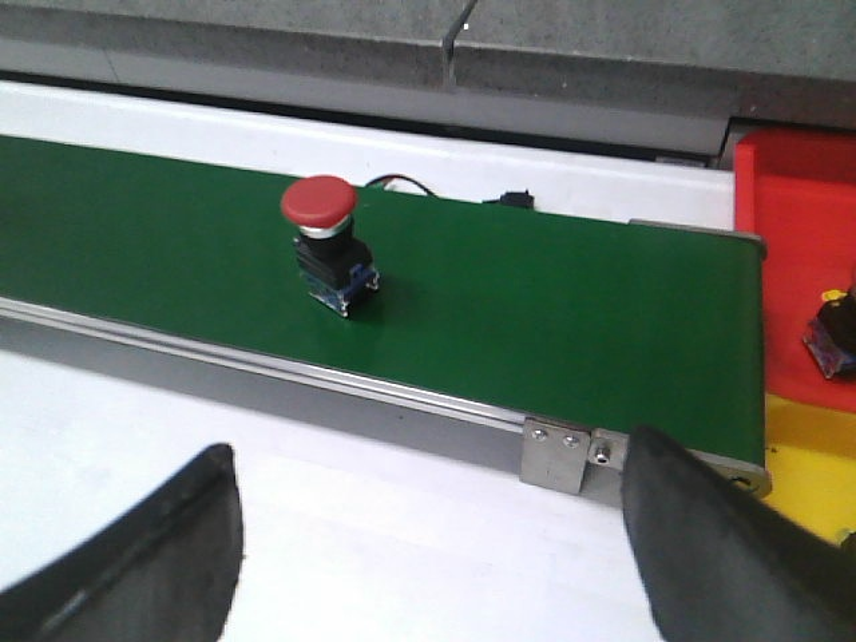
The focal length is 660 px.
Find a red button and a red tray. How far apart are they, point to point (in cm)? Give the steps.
Red button: pixel (316, 201), depth ≈ 31.9 cm
Red tray: pixel (795, 174), depth ≈ 51.6 cm
Gap across the image ≈ 34.4 cm
Depth gap = 51.6 - 31.9 = 19.7 cm
Straight-line distance = sqrt(gap across the image^2 + depth gap^2) = sqrt(34.4^2 + 19.7^2) = 39.6 cm
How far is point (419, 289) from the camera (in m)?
0.385
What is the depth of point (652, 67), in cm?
48.3
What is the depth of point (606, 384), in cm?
33.3
